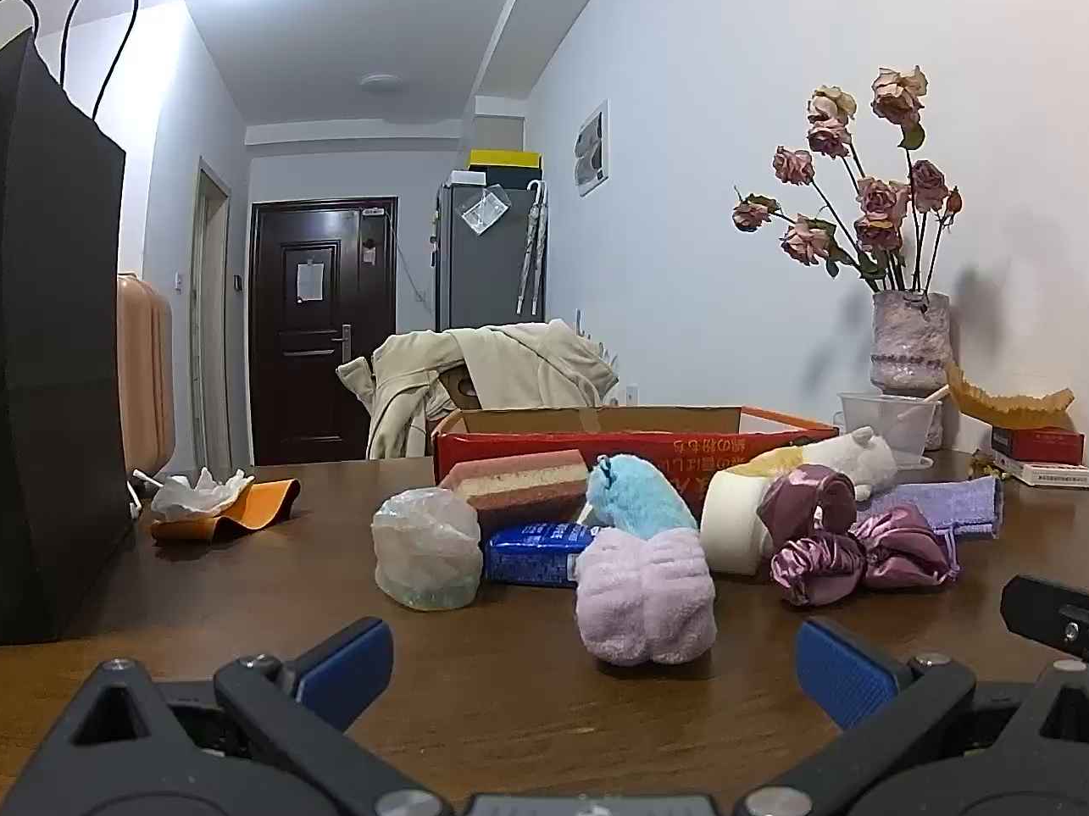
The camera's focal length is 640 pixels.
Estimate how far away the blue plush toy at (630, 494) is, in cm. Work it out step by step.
True size ~ 6.6 cm
Edge pixels: (587, 479), (693, 516)
Apparent size = sqrt((693 - 587)**2 + (516 - 479)**2) = 112 px
Depth = focal length * true size / apparent size = 640 * 6.6 / 112 = 37.7 cm
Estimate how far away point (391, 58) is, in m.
3.061
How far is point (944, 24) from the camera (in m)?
0.751
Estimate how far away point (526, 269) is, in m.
3.213
